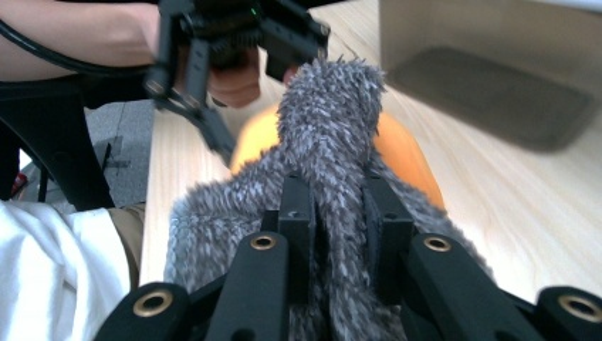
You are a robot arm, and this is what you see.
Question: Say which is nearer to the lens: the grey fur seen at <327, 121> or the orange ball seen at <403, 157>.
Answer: grey fur

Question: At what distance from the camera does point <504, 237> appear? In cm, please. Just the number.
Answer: 21.0

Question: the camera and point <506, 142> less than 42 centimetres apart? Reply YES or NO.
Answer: YES

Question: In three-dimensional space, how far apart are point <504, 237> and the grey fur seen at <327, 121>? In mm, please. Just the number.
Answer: 183

